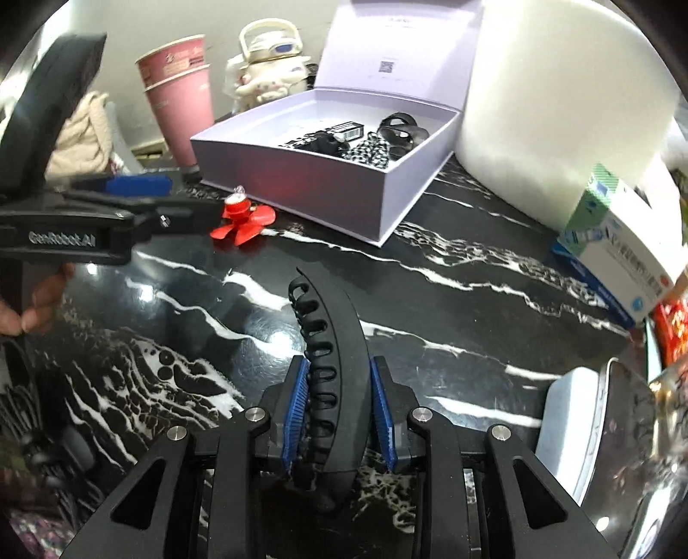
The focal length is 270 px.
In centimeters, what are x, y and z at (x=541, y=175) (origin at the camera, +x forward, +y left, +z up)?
(17.5, -18.8, 11.0)

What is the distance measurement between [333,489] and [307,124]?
16.59 inches

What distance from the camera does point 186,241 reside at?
19.7 cm

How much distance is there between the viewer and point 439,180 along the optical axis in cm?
24.1

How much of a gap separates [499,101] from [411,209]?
0.517 ft

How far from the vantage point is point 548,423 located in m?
0.096

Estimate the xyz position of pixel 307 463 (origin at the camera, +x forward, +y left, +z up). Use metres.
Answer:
(0.104, 0.015, -0.079)

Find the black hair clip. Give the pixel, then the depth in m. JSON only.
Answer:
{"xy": [329, 356], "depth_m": 0.119}

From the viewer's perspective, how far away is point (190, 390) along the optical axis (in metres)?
0.124

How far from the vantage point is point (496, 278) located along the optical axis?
0.164 metres

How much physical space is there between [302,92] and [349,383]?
387 millimetres

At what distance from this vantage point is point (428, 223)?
0.199 metres

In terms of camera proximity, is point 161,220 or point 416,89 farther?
point 416,89

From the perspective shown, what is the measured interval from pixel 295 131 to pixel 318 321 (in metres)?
0.316

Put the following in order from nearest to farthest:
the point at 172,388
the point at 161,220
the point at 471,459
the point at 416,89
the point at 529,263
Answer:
1. the point at 471,459
2. the point at 161,220
3. the point at 172,388
4. the point at 529,263
5. the point at 416,89

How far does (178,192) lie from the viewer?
25.1 centimetres

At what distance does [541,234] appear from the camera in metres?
0.195

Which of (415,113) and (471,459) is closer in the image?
(471,459)
